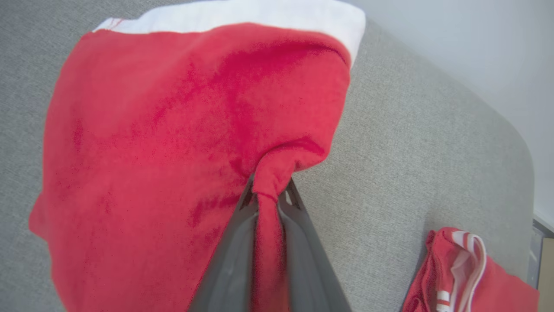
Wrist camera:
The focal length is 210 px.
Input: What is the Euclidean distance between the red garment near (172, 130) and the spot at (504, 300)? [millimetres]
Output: 336 millimetres
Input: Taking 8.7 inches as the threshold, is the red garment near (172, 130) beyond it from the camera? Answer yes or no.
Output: no
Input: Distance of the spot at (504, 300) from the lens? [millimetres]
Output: 195 millimetres
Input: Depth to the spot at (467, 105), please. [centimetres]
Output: 27.0 centimetres
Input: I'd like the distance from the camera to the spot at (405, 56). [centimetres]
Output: 25.3 centimetres
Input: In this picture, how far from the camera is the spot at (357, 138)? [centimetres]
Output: 20.3 centimetres
